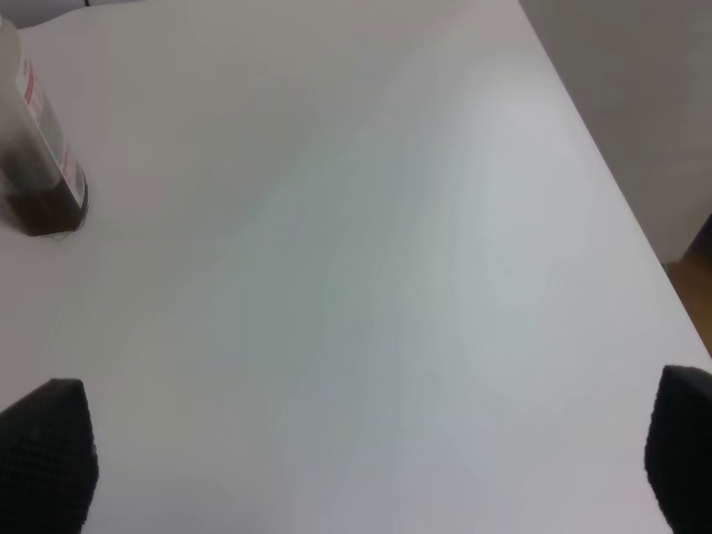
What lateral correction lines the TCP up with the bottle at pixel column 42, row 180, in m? Looks like 0.19m to the left.
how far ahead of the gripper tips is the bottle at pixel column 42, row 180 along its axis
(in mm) Roughly 308mm ahead of the tips.
